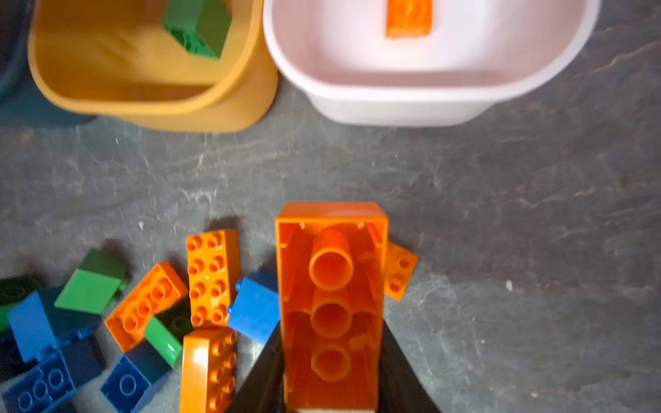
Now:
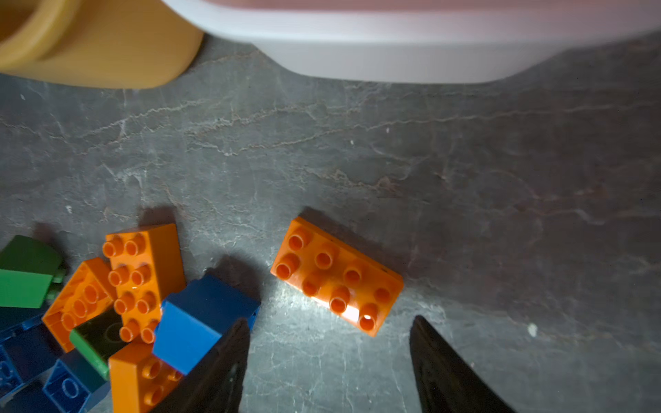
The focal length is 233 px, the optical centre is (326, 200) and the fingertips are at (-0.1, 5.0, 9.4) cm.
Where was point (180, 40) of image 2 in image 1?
[260, 102]
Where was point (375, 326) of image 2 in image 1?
[401, 287]
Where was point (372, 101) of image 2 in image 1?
[385, 138]
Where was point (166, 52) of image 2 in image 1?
[250, 109]
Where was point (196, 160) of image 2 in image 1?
[258, 181]
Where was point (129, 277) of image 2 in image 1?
[205, 268]
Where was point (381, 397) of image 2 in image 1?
[409, 359]
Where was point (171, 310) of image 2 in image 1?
[248, 285]
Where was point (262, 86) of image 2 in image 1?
[311, 130]
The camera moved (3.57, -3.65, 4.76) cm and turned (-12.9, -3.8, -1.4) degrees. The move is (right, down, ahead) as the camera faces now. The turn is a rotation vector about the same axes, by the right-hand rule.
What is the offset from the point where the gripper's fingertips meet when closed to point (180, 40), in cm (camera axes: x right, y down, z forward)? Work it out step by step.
In image 1: (260, 102)
Lens distortion: small
With the camera's turn undone = (260, 102) rotated by (12.9, 3.8, 1.4) degrees = (272, 33)
Shift in x = 272 - 180 = 92 px
Pixels from centre = 272 - 326 = -54 px
Depth = (focal length * move right - pixels from centre * move ahead) / shift = (233 * 3.57 - (-54) * 4.76) / 92 = (831.81 - (-257.04)) / 92 = 1088.85 / 92 = 11.8 cm
Right of the camera ~ -7.4 cm
Down from the camera ~ -7.6 cm
Offset = (right, down, depth) - fingertips = (-7.4, -7.6, 11.8) - (-0.1, 5.0, 9.4) = (-7.3, -12.6, 2.4) cm
Is that point where the fingertips would close? no
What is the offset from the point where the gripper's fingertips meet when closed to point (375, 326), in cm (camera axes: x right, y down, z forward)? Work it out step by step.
In image 1: (401, 287)
Lens distortion: small
With the camera's turn undone = (401, 287) rotated by (12.9, 3.8, 1.4) degrees = (412, 234)
Shift in y = 234 - 326 = -92 px
Pixels from centre = 234 - 200 = 34 px
Depth = (focal length * move down - pixels from centre * move ahead) / shift = (233 * (-3.65) - 34 * 4.76) / (-92) = (-850.45 - 161.84) / (-92) = -1012.29 / (-92) = 11.0 cm
Right of the camera ~ 2.3 cm
Down from the camera ~ 5.6 cm
Offset = (right, down, depth) - fingertips = (2.3, 5.6, 11.0) - (-0.1, 5.0, 9.4) = (2.4, 0.6, 1.6) cm
Is that point where the fingertips would close? maybe
